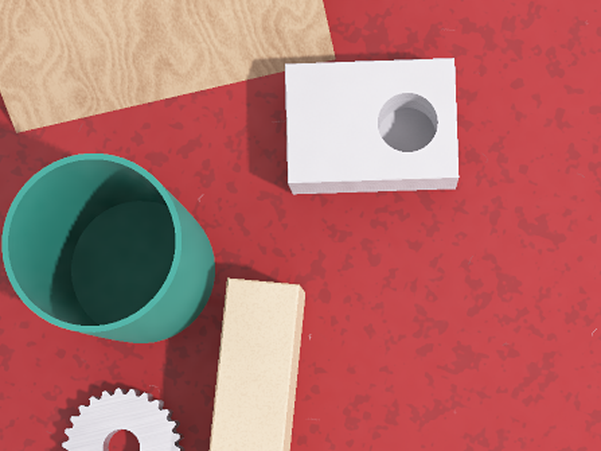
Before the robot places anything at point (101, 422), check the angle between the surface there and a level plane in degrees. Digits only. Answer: 0
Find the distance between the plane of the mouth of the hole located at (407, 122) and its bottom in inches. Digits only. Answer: 0.9
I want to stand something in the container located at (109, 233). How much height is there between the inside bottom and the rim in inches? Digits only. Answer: 3.0
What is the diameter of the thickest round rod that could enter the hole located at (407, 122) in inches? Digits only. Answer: 0.9
